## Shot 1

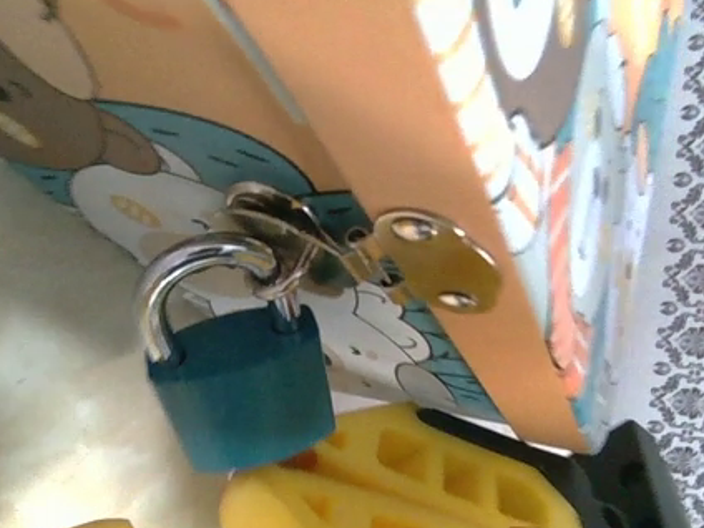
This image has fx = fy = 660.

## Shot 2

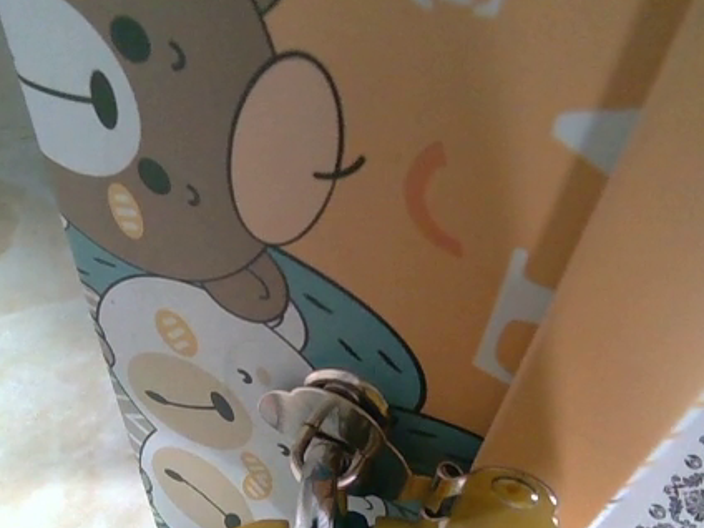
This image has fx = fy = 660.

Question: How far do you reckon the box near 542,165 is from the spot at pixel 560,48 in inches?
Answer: 0.4 inches

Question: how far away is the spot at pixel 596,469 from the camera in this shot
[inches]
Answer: 2.8 inches

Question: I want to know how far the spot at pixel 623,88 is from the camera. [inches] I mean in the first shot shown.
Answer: 4.4 inches

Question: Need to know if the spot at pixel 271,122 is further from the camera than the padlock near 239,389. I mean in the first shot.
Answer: No

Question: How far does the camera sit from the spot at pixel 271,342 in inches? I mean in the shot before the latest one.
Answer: 3.6 inches

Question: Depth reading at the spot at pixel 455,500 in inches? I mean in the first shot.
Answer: 4.6 inches

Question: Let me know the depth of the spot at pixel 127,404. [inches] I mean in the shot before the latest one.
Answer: 4.6 inches

